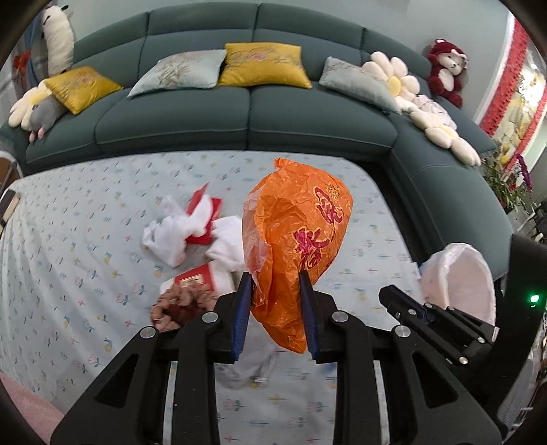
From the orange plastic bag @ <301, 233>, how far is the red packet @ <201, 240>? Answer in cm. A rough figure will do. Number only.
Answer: 20
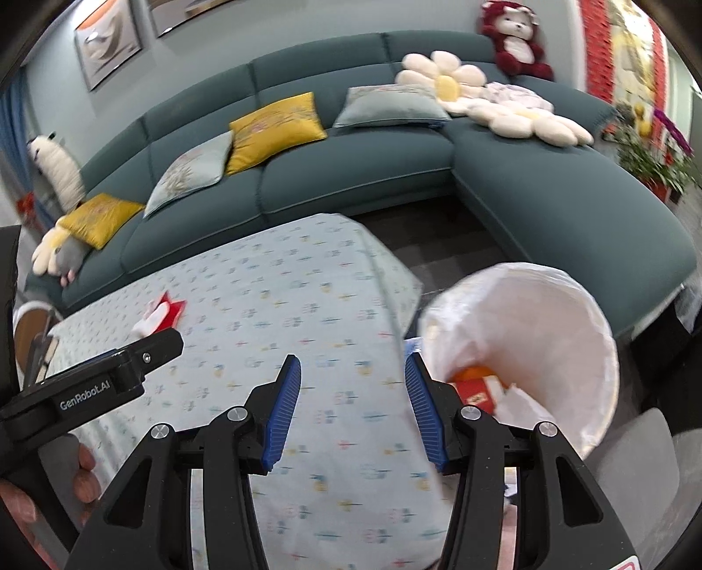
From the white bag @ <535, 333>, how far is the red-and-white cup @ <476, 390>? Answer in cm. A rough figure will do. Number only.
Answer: 12
